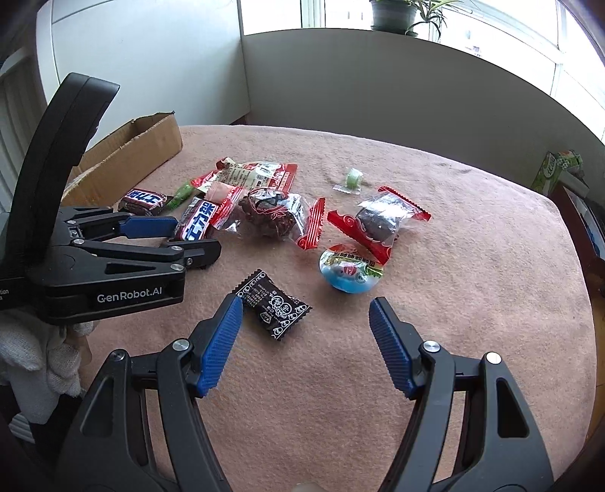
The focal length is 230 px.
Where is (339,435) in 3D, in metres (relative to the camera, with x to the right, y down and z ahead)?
(0.019, 0.106, 0.091)

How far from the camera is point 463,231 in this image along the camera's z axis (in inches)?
7.25

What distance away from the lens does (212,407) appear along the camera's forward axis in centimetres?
10.2

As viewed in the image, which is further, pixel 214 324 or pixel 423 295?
pixel 423 295

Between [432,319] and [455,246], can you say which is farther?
[455,246]

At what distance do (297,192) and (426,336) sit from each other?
17.1 cm

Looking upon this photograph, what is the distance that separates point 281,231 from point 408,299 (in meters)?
0.11

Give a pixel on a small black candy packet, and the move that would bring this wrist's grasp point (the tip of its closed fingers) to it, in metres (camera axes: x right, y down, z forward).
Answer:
(273, 304), offset (-0.019, 0.003, 0.008)

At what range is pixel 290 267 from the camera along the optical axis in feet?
0.55

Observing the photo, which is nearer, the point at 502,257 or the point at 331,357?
the point at 331,357

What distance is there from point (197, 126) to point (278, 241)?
13.83 inches

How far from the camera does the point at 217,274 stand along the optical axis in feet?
0.54

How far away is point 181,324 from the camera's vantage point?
0.451 ft

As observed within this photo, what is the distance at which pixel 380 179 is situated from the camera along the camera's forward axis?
0.780 ft

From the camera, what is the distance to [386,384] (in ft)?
0.36

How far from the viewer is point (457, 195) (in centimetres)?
21.8

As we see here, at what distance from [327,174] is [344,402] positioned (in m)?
0.21

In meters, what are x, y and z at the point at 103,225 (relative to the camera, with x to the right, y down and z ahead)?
(-0.151, -0.010, 0.128)
